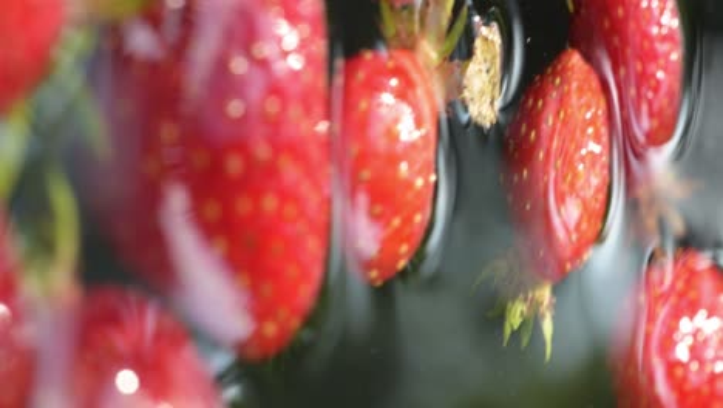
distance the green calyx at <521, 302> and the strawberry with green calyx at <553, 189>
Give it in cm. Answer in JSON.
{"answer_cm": 1.7}
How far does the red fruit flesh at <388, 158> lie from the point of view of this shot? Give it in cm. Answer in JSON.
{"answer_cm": 20.5}
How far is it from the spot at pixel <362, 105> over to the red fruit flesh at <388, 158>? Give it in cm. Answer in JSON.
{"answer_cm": 0.7}
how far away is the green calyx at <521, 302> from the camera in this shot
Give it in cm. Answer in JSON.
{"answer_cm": 22.5}
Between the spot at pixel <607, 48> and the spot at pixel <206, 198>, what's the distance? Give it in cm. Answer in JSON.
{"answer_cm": 8.0}
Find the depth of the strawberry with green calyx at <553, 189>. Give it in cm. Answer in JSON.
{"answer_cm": 23.1}
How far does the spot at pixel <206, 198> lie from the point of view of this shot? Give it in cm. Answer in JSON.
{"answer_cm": 18.3}
